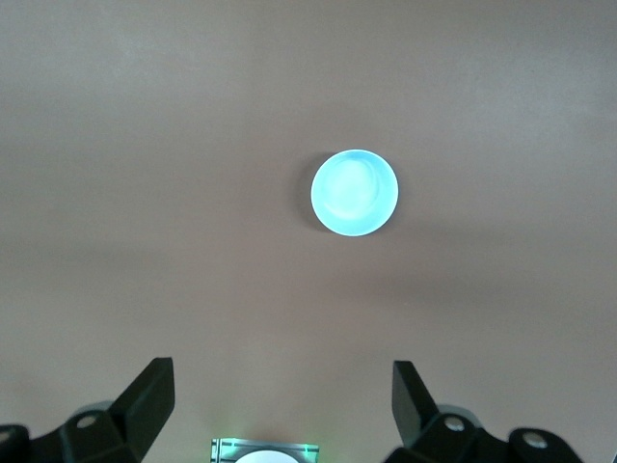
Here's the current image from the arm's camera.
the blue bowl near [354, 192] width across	12.0 centimetres
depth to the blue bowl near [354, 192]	55.3 centimetres
